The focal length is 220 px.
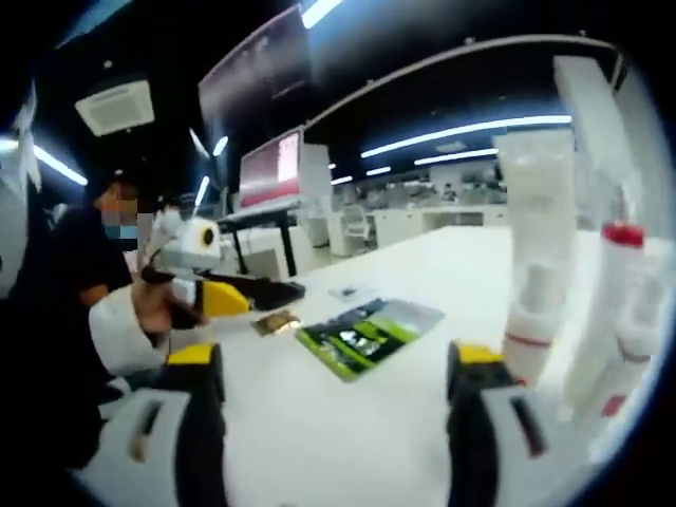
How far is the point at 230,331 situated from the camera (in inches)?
11.67

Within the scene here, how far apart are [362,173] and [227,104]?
4.959 meters

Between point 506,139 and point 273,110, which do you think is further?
point 273,110

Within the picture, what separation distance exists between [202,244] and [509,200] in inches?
12.47

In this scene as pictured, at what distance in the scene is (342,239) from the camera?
3819 millimetres

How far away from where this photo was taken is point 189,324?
0.752 ft

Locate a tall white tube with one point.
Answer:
(539, 243)

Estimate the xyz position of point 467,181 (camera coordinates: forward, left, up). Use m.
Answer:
(4.265, -3.007, 1.599)

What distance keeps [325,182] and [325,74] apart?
2.550m

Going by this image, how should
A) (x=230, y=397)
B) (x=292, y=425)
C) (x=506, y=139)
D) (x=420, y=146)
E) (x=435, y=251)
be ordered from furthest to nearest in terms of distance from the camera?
(x=420, y=146) → (x=435, y=251) → (x=230, y=397) → (x=292, y=425) → (x=506, y=139)

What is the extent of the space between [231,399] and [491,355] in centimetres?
21.0

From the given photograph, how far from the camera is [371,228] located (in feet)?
11.508

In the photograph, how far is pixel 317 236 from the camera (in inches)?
183.07

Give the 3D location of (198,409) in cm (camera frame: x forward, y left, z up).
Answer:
(5.2, 5.0, -5.7)

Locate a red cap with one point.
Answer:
(623,235)

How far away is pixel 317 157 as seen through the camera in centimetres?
460.7

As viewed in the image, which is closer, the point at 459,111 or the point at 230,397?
the point at 230,397

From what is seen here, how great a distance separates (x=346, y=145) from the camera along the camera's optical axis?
5.021m

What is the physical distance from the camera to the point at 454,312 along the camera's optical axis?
26.4cm
